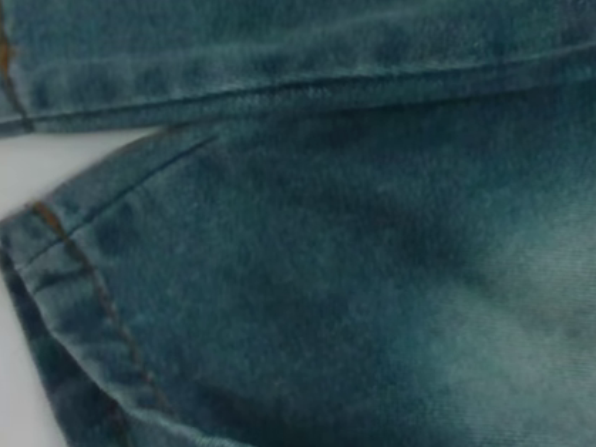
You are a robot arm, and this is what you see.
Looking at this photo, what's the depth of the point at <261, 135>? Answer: 9.4 in
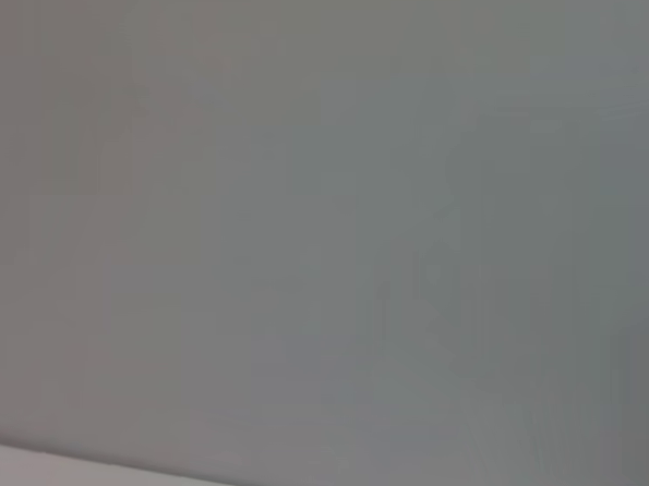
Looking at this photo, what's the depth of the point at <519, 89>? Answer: 11.8 in
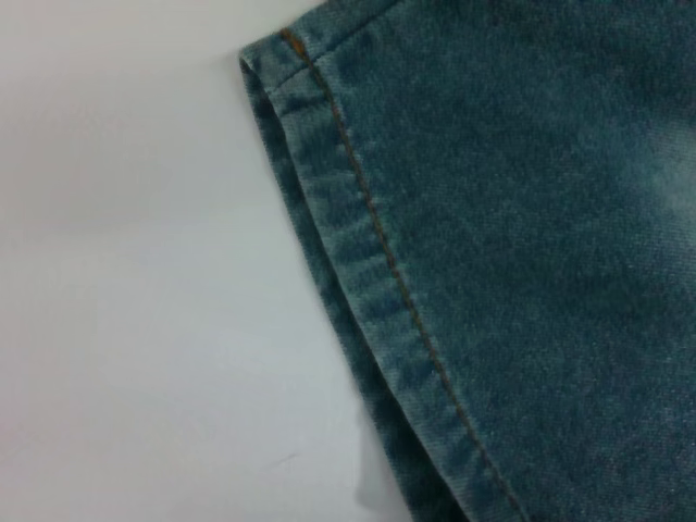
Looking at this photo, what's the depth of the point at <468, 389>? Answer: 7.8 in
